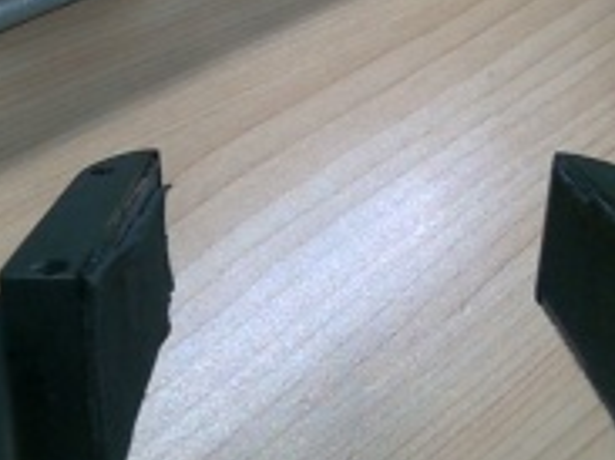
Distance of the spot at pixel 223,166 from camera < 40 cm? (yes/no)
yes
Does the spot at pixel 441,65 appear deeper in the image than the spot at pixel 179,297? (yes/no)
yes
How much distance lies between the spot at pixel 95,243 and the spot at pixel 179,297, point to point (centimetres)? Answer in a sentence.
Going straight from the spot at pixel 95,243 to the spot at pixel 179,297 covers 9.8 cm.
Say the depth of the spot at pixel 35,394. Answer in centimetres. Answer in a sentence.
The spot at pixel 35,394 appears at a camera distance of 8.0 cm.
